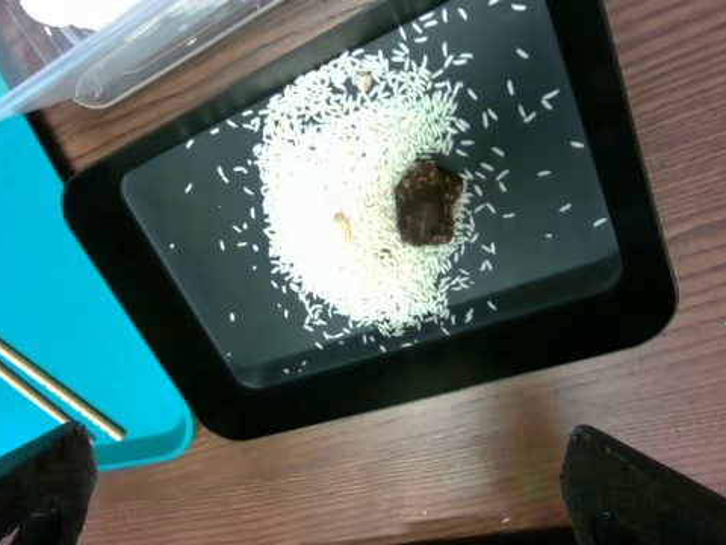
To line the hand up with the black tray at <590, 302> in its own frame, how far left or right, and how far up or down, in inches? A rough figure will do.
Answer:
Right 6in, down 2in.
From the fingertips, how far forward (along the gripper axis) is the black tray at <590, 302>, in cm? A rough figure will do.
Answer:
16cm.
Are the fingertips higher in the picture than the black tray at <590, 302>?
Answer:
No.
